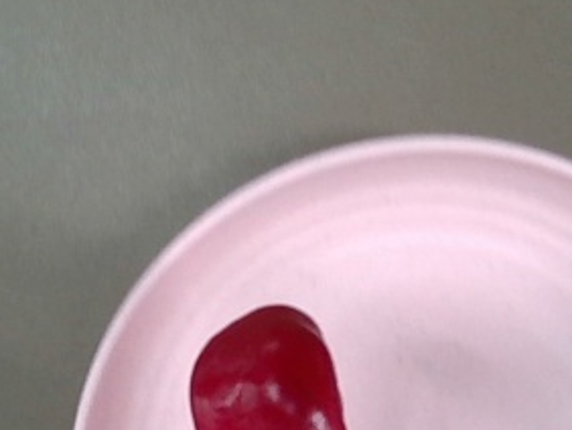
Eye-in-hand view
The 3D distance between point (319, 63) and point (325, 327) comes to 7.7 centimeters.
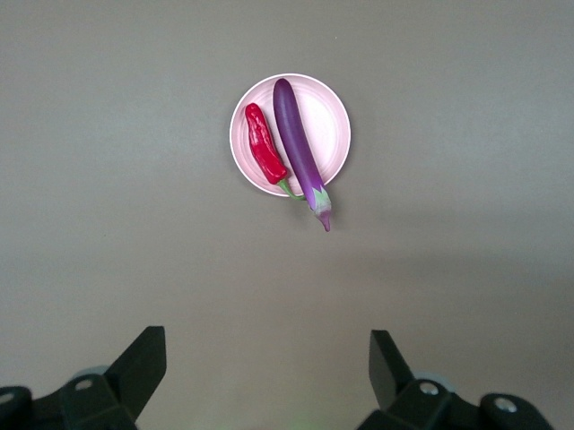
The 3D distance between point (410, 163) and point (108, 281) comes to 58.7 centimeters.
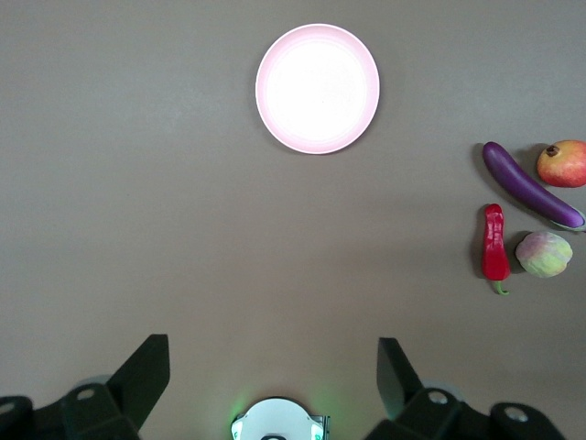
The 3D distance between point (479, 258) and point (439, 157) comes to 20.5 centimeters.
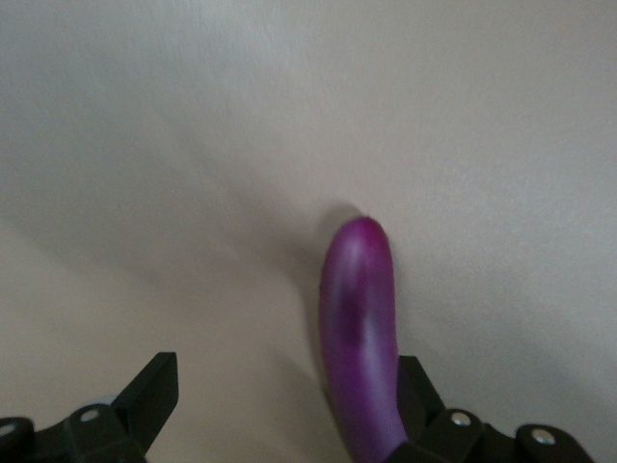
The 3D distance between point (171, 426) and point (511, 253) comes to 23.5 centimeters.
